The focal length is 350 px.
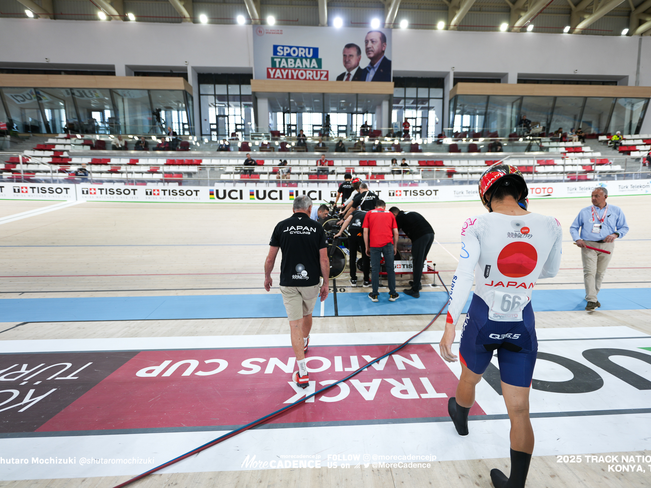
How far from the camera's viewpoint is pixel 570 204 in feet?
41.8

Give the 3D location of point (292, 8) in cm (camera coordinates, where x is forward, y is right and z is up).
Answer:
(2403, -224, 1632)

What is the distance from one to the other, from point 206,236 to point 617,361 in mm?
8478

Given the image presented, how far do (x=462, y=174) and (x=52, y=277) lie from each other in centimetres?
1437

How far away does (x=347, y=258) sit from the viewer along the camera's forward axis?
6.46 meters

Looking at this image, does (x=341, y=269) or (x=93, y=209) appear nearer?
(x=341, y=269)

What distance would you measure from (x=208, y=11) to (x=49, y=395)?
91.4ft

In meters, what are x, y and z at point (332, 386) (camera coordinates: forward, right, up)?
(2.83, 0.07, -1.17)

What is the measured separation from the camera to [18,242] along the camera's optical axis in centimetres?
831

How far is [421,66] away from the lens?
76.0 ft

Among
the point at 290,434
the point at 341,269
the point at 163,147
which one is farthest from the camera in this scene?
the point at 163,147

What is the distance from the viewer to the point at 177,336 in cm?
387

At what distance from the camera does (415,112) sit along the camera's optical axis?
2510cm

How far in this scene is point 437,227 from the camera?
9794mm

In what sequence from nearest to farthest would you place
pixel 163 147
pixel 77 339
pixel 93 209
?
pixel 77 339, pixel 93 209, pixel 163 147

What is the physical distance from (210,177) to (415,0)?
20.2 m

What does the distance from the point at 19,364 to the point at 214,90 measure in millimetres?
25354

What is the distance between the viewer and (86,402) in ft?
8.94

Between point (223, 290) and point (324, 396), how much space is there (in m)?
3.23

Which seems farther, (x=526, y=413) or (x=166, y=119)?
(x=166, y=119)

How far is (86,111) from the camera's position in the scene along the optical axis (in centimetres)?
2248

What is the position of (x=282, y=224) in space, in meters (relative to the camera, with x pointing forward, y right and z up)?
(3.01, -0.36, 0.17)
